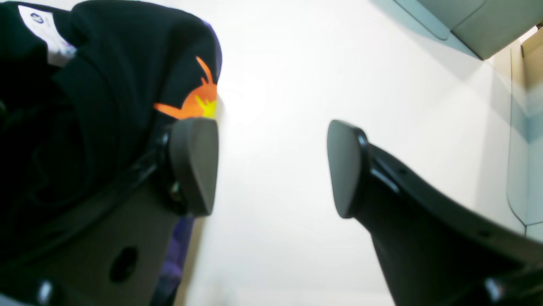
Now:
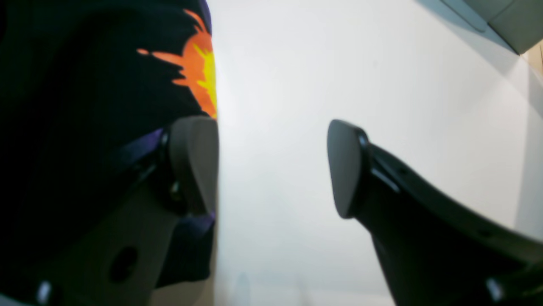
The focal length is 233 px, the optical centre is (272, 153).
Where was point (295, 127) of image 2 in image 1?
[261, 132]
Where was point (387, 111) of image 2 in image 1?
[353, 115]
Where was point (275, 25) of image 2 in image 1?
[244, 32]
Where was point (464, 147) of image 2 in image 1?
[427, 149]
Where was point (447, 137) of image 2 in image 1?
[411, 139]
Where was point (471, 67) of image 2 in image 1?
[435, 72]
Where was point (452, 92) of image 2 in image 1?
[416, 96]
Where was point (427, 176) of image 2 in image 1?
hidden
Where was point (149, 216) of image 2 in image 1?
on the gripper
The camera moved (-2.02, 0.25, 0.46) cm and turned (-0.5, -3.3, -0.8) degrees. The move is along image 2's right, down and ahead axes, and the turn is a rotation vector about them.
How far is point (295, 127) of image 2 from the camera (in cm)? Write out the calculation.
Match in image 1: (261, 132)
Lens distortion: small
Corrected for the turn = (261, 132) rotated by (0.5, 3.3, 0.8) degrees = (275, 130)
Shift in x = 275 - 295 = -20 px
Pixels from centre = 275 - 272 = 3 px
Depth = (focal length · move right - pixels from centre · move ahead) / shift = (233 · (-2.02) - 3 · 0.46) / (-20) = (-470.66 - 1.38) / (-20) = -472.04 / (-20) = 23.6 cm
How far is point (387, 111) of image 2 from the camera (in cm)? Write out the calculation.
Match in image 1: (353, 115)
Lens distortion: small
Corrected for the turn = (353, 115) rotated by (0.5, 3.3, 0.8) degrees = (369, 113)
Shift in x = 369 - 387 = -18 px
Pixels from centre = 369 - 272 = 97 px
Depth = (focal length · move right - pixels from centre · move ahead) / shift = (233 · (-2.02) - 97 · 0.46) / (-18) = (-470.66 - 44.62) / (-18) = -515.28 / (-18) = 28.6 cm
